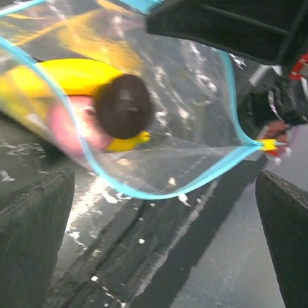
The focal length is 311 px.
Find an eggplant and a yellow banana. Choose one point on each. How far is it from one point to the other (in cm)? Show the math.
Eggplant: pixel (122, 104), depth ≈ 31.5 cm
Yellow banana: pixel (64, 78), depth ≈ 31.4 cm
Offset across the image ≈ 6.5 cm
Depth offset = 31.5 − 31.4 = 0.1 cm
Straight-line distance = √(offset across the image² + depth offset²) = √(6.5² + 0.1²) = 6.5 cm
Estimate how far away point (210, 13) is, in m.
0.17
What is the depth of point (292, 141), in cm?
62.5
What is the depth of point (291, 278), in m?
0.11
